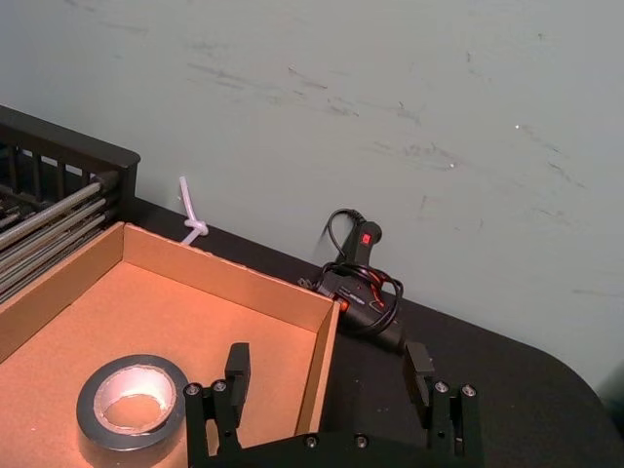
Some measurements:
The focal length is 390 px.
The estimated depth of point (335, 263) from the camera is 36.5 cm.
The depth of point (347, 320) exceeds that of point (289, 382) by 4.8 cm.
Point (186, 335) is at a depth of 29.6 cm.
